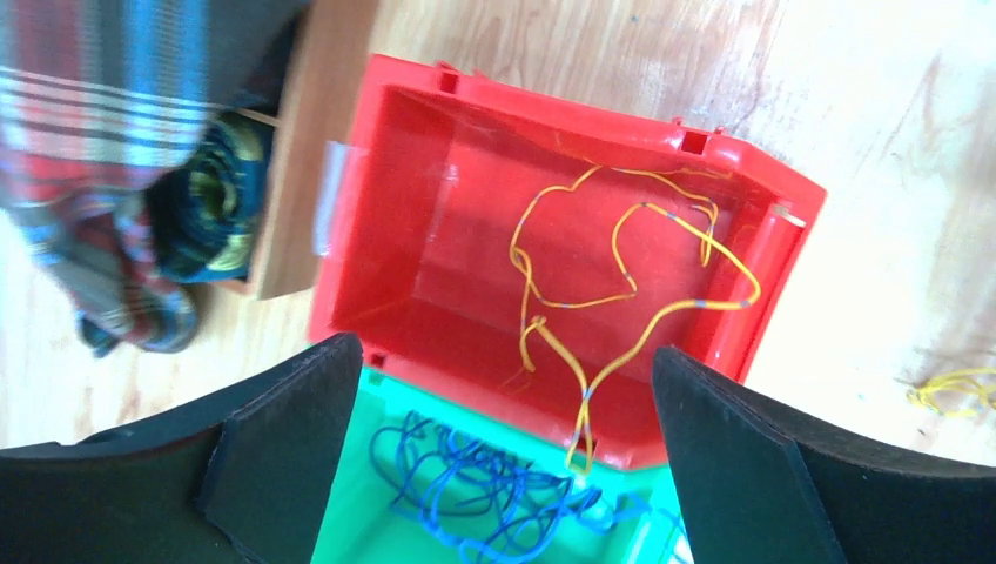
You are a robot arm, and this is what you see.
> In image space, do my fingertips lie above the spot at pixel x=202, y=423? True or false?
true
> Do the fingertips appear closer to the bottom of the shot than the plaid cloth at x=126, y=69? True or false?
true
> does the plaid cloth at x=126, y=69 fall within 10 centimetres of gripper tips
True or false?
false
